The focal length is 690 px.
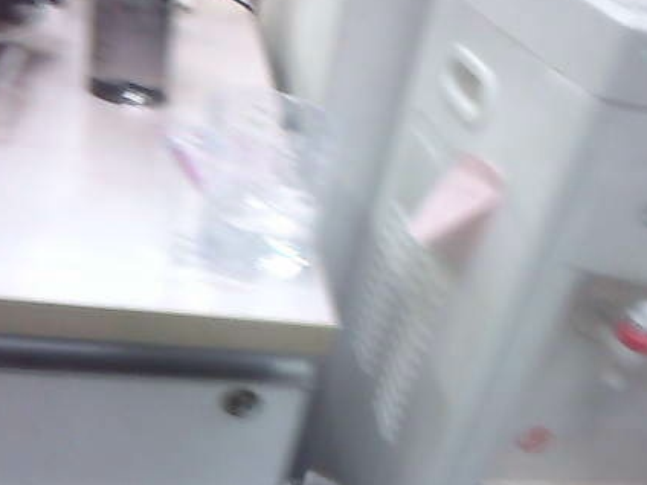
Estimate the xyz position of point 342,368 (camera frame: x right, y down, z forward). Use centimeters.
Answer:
(2.1, 14.1, 77.5)

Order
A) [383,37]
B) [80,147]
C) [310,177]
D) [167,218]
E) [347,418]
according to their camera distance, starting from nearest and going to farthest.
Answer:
[310,177]
[167,218]
[80,147]
[383,37]
[347,418]

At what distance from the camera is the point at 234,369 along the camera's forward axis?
0.446m

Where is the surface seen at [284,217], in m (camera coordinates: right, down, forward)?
(-0.023, -0.015, 0.415)

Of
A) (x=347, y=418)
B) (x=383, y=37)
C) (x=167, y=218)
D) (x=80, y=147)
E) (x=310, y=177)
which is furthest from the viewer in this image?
(x=347, y=418)

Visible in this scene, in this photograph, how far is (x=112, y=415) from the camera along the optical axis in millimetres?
447

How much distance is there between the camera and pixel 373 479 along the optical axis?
0.649 m

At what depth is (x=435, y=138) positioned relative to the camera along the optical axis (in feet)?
1.842

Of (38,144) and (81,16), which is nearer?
(38,144)

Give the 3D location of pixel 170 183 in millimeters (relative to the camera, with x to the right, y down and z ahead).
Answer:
(-113, -43, 518)

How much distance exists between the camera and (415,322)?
0.575 meters

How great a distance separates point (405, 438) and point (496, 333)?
17.9cm

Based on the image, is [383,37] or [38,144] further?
[383,37]

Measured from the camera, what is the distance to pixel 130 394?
1.442 feet

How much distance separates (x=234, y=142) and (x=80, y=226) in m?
0.128

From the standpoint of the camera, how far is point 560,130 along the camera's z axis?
39.0 centimetres

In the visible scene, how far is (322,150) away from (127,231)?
0.144 metres

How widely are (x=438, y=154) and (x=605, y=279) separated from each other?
0.578 ft

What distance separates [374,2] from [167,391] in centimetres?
38.1

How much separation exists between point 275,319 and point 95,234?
0.417ft

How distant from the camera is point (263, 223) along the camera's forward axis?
416 millimetres

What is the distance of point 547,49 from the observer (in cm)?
40.8
